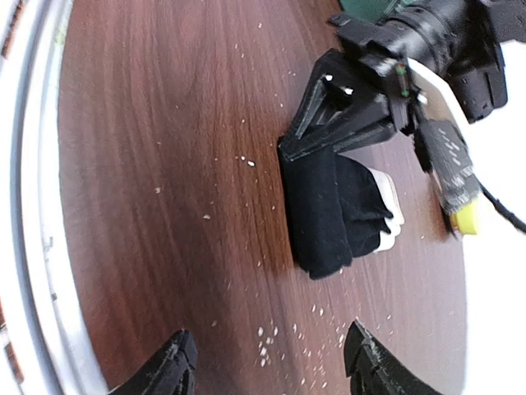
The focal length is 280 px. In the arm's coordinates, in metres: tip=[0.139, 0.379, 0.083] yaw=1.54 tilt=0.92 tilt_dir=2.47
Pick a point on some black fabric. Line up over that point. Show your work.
Black fabric: at (337, 210)
Going straight down, the gripper lands at: (196, 319)
Offset right in the picture ≈ 0.086 m
Offset up in the picture ≈ 0.069 m
Picture right, in the arm's axes = (cos(yaw), sin(yaw)) = (cos(1.54), sin(1.54)) = (0.031, 1.000)
Picture up, in the arm's axes = (-sin(yaw), cos(yaw)) = (-1.000, 0.031)
Move = offset right * picture right + offset up * picture up = 0.086 * (0.031, 1.000) + 0.069 * (-1.000, 0.031) = (-0.066, 0.088) m
Goal = tip + move = (0.139, 0.379) + (-0.066, 0.088) = (0.073, 0.467) m
Distance to move = sqrt((-0.066)^2 + 0.088^2) = 0.110 m
Lined up already (within 0.02 m)? 0.110 >= 0.02, so no
